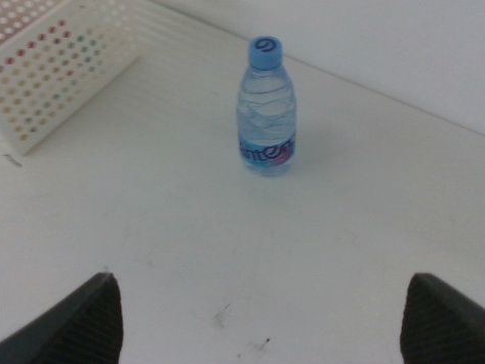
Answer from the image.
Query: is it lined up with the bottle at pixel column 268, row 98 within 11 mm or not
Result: no
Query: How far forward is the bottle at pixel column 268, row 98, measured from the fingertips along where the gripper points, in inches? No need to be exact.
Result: 14
